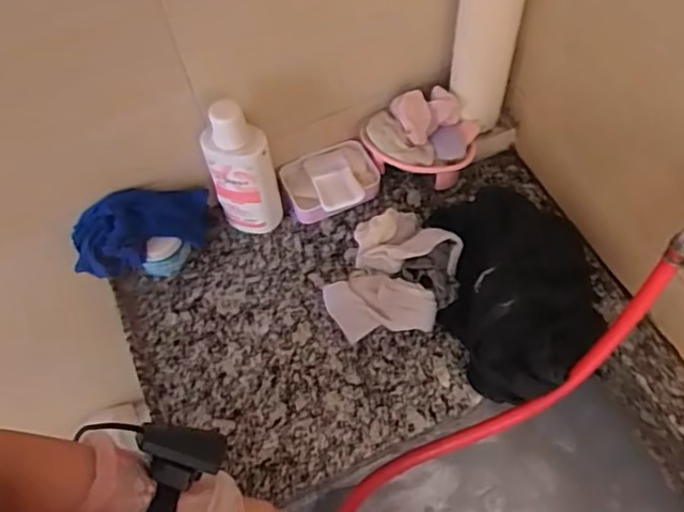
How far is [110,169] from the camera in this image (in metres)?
0.734

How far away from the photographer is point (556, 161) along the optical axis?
876 millimetres

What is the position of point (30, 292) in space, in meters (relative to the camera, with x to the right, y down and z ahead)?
(-0.530, 0.062, 1.073)

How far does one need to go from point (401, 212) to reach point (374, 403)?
0.864 feet

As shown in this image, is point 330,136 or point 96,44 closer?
point 96,44

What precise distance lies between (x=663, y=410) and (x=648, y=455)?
14.3 cm

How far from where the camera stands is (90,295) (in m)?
1.099

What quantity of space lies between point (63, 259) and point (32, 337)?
0.150 meters

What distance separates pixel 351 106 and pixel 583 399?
0.519 meters

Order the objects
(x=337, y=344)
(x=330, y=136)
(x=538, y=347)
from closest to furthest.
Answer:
(x=538, y=347)
(x=337, y=344)
(x=330, y=136)

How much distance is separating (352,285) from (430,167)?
193 mm

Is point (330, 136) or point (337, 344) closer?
point (337, 344)

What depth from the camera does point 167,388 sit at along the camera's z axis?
2.489 ft

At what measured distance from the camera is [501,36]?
0.794m

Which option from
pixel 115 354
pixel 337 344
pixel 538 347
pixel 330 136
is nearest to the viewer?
pixel 538 347

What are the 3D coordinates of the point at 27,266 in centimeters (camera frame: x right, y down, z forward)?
(-52.9, 1.8, 105.8)

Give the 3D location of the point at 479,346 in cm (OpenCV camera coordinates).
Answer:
(15.6, 10.3, 70.4)

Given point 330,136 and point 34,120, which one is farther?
point 330,136

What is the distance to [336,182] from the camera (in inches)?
33.73

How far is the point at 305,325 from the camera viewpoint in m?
0.791

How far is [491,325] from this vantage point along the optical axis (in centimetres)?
70.1

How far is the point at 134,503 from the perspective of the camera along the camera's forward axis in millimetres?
485

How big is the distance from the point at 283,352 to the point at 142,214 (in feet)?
0.791
